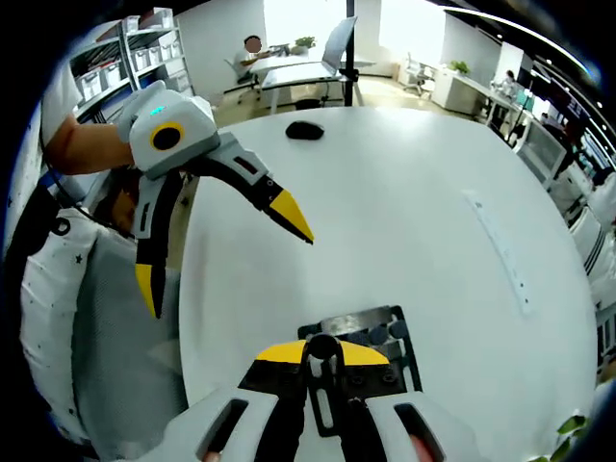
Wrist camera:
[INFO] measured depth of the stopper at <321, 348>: 11.8cm.
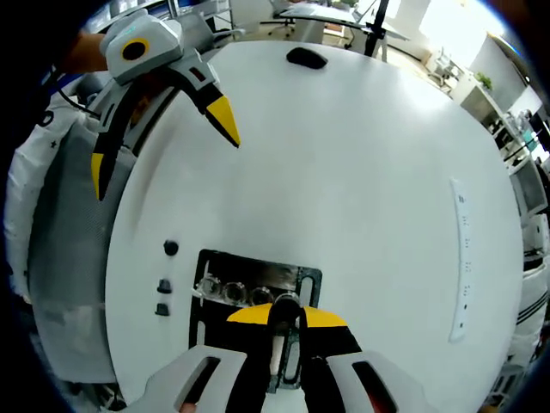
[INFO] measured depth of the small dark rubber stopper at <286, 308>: 11.7cm.
